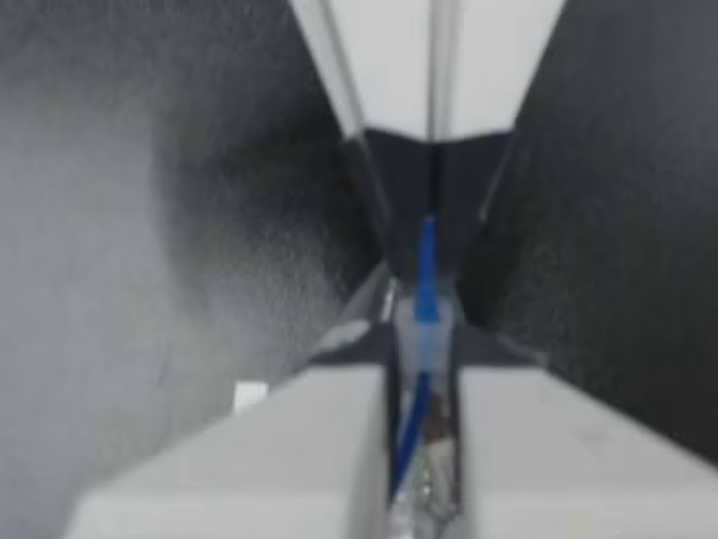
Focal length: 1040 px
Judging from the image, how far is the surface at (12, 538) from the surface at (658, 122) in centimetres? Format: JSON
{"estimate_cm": 19.5}
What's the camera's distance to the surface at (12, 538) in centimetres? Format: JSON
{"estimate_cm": 24.4}
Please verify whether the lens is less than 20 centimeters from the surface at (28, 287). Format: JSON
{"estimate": false}
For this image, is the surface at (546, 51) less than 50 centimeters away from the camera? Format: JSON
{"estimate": true}
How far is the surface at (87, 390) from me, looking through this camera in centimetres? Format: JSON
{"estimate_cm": 25.2}
